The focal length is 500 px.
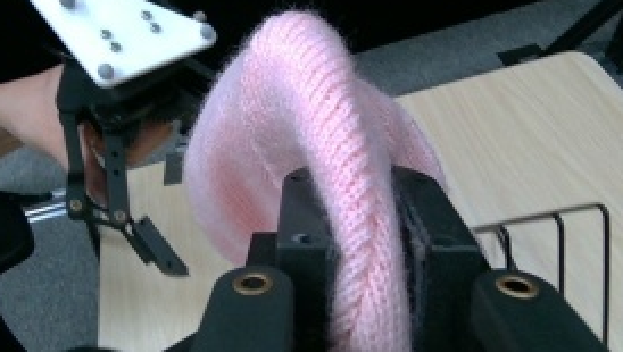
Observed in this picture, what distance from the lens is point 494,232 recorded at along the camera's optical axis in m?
0.467

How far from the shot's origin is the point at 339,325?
78 millimetres

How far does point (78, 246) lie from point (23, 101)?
106.3cm

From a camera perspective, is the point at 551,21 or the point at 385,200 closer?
the point at 385,200

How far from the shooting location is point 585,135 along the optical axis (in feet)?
1.707

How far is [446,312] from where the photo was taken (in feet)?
0.255

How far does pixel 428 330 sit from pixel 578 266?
0.428m

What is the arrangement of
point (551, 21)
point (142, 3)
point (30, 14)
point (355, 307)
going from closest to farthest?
point (355, 307) → point (142, 3) → point (30, 14) → point (551, 21)

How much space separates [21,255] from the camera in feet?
1.588

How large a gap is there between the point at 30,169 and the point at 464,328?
1.599m

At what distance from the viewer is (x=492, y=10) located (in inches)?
51.12

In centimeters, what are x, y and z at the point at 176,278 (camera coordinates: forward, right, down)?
(48.0, -13.1, 9.9)

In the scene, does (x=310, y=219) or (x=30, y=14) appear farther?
(x=30, y=14)

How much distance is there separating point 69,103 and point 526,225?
40.3cm

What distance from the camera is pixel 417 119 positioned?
0.563 metres

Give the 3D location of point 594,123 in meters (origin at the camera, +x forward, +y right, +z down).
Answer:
(0.528, 0.302, -0.056)

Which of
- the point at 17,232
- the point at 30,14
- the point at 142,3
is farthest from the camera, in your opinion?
the point at 30,14

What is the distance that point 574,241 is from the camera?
0.455m

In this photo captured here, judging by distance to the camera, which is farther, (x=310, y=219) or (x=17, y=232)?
(x=17, y=232)

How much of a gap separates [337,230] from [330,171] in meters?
0.010

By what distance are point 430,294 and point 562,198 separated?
46.3cm

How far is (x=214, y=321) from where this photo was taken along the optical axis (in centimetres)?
6.2

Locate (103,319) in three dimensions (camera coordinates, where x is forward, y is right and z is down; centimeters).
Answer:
(46.5, -19.6, 13.5)
